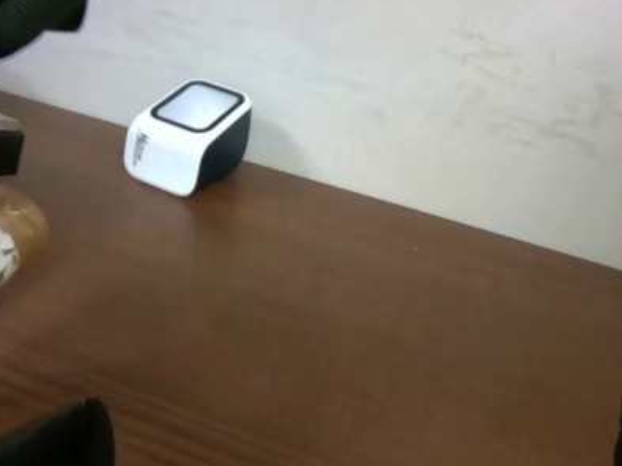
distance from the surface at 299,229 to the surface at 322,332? 6.3 inches
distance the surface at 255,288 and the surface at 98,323 4.7 inches
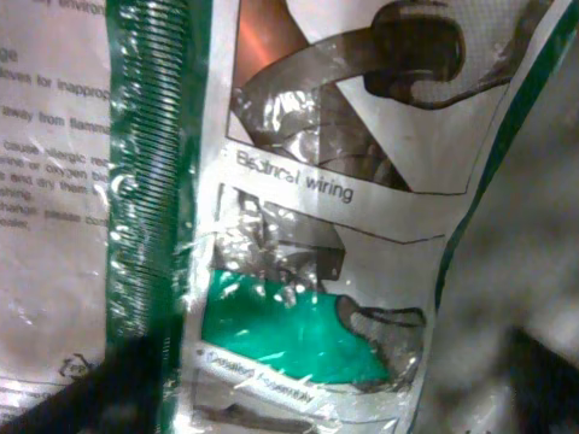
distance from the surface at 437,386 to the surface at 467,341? 0.8 inches
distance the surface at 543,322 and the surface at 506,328 0.4 inches
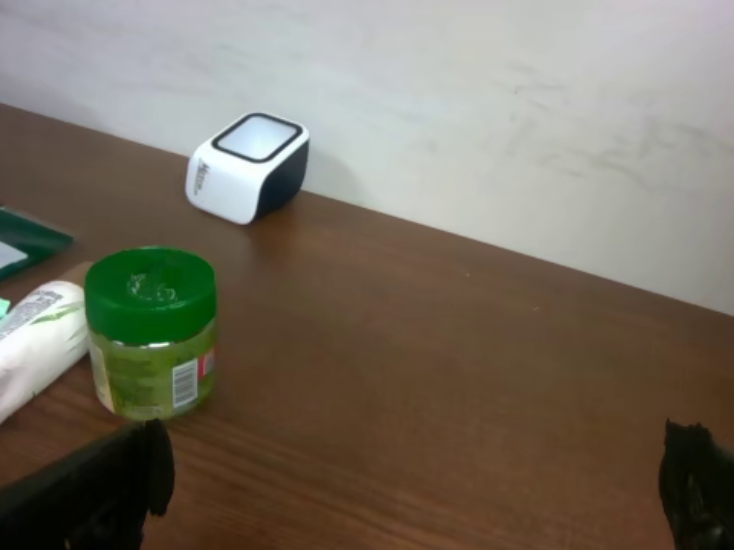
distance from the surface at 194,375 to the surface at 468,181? 16.1 inches
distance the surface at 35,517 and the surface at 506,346 15.9 inches
